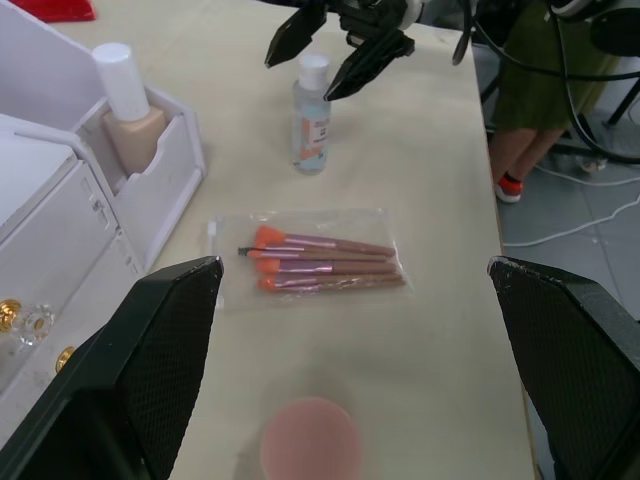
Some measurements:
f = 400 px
width of the white cap @ (118, 72) in scene ... 2.3 centimeters.
real distance the white cap @ (118, 72) to the bottle @ (134, 124) ... 3.3 centimeters.
